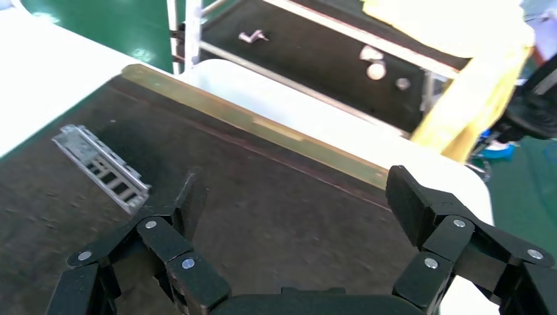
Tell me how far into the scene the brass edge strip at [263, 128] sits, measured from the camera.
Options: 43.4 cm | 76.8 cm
43.4 cm
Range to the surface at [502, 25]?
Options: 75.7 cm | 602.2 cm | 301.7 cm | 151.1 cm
75.7 cm
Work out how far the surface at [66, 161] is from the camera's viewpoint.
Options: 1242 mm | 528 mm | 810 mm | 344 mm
344 mm
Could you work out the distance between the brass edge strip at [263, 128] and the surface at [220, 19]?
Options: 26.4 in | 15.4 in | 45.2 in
45.2 in
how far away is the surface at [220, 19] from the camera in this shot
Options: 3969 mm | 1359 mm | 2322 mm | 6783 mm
1359 mm
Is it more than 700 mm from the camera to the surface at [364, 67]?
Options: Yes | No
Yes
